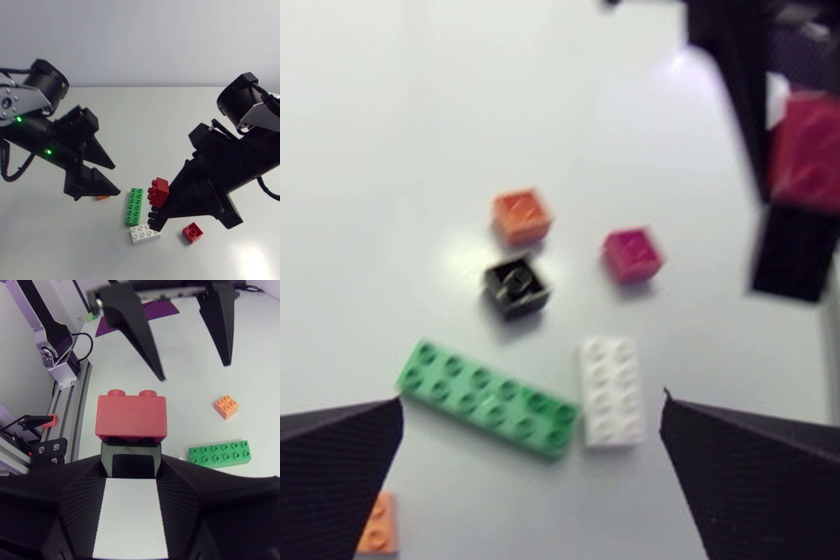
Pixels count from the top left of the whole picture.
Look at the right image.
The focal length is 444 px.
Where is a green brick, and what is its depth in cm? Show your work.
Pixel: (487, 399)
Opposite edges: (405, 363), (572, 438)
Apparent size = √((572 - 405)² + (438 - 363)²) = 183 px
Physical size ≈ 10.1 cm
Depth = focal length × physical size / apparent size = 444 × 10.1 / 183 = 24.5 cm
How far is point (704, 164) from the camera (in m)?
0.421
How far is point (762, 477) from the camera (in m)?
0.065
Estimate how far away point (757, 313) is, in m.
0.326
